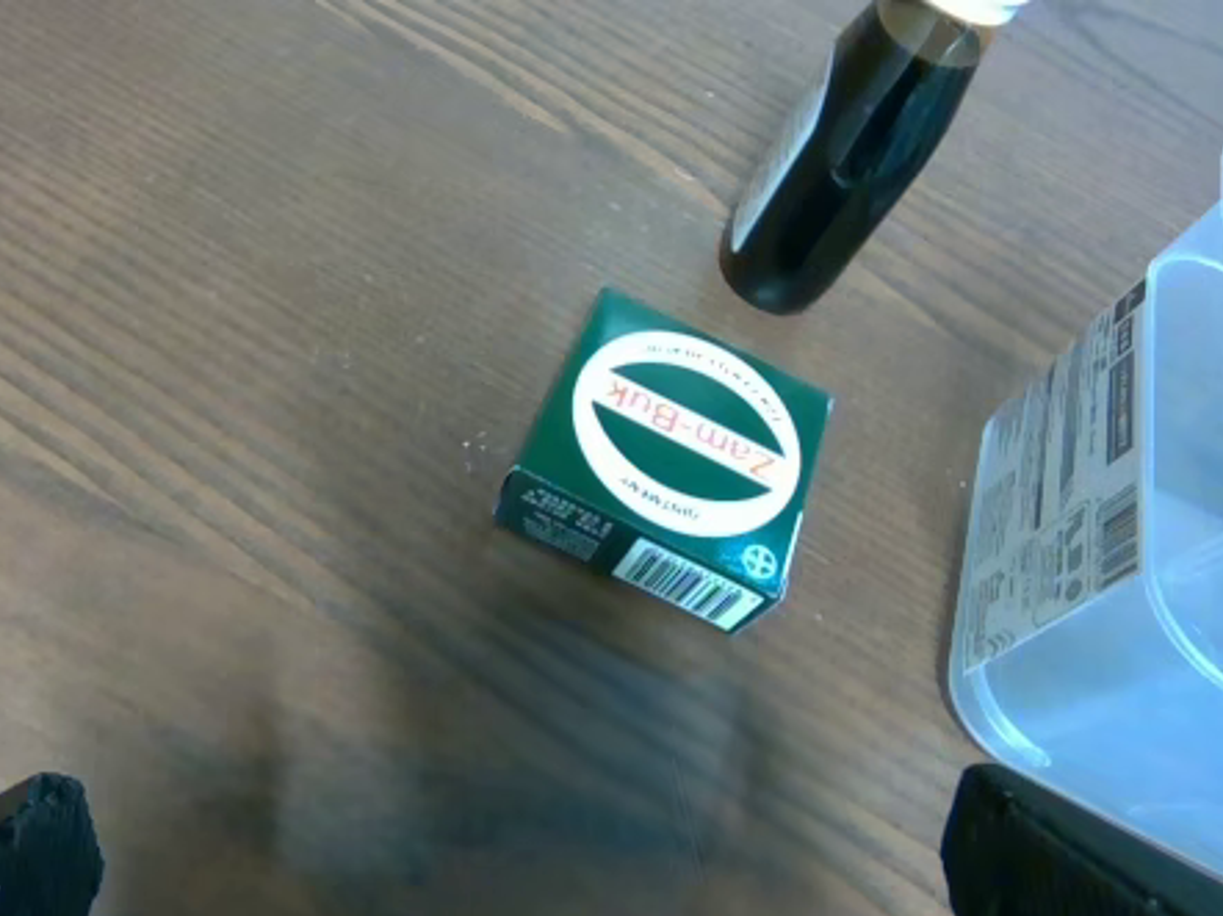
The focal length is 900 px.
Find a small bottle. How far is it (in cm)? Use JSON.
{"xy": [870, 123], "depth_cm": 21.4}
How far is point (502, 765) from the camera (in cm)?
18.7
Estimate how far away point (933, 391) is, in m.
0.269
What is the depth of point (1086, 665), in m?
0.178
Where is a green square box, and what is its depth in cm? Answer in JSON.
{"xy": [662, 474], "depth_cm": 20.0}
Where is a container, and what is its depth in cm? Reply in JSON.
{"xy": [1166, 665], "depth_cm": 16.2}
